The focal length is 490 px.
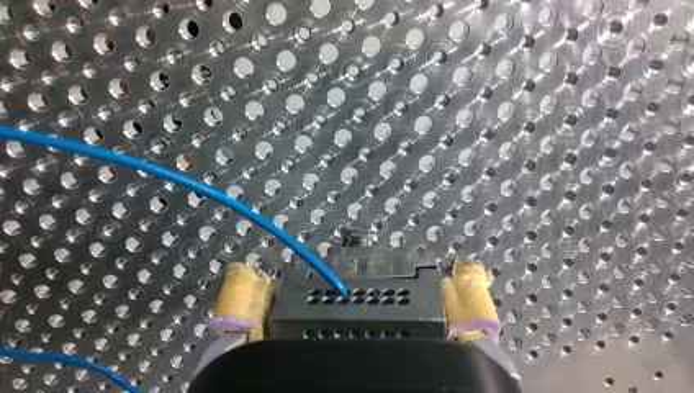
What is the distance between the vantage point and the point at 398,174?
24.4cm

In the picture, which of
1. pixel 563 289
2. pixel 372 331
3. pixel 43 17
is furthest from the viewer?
pixel 563 289

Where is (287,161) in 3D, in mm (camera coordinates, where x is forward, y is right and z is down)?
(241, -30, -24)

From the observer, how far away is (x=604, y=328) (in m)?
0.285

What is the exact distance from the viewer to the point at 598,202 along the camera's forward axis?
25.4 cm

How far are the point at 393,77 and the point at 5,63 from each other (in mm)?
176

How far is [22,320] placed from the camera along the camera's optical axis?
28.0cm

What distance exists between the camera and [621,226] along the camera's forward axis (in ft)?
0.854

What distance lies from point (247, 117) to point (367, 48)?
0.064 m

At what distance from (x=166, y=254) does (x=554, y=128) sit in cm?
20.6

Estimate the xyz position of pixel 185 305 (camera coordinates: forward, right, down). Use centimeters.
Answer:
(27.3, -9.0, 5.2)

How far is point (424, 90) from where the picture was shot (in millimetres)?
229

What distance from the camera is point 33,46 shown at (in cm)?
22.0

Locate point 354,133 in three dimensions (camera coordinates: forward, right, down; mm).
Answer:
(236, 3, -37)

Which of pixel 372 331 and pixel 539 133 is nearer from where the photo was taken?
pixel 372 331

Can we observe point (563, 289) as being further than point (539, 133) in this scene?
Yes

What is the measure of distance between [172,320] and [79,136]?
4.27 inches

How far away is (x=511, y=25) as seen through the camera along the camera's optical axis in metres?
0.220

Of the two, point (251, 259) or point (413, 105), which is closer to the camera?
point (413, 105)

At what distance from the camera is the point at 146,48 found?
221mm

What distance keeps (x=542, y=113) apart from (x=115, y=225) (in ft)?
0.720

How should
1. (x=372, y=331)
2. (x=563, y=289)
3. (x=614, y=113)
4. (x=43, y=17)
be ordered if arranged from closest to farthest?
1. (x=372, y=331)
2. (x=43, y=17)
3. (x=614, y=113)
4. (x=563, y=289)

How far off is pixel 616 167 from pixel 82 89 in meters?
0.259
